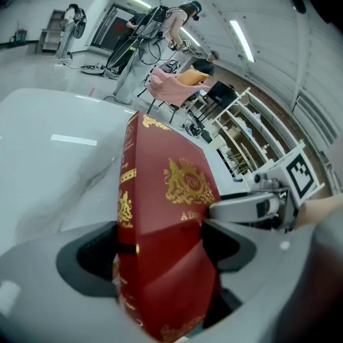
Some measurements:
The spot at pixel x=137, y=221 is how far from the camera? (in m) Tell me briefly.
The spot at pixel x=137, y=221 is at a depth of 0.072m.

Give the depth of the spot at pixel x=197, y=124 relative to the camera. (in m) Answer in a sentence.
The distance from the camera to the spot at pixel x=197, y=124 comes out to 3.343m.

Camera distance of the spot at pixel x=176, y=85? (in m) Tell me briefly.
The spot at pixel x=176, y=85 is at a depth of 1.071m.

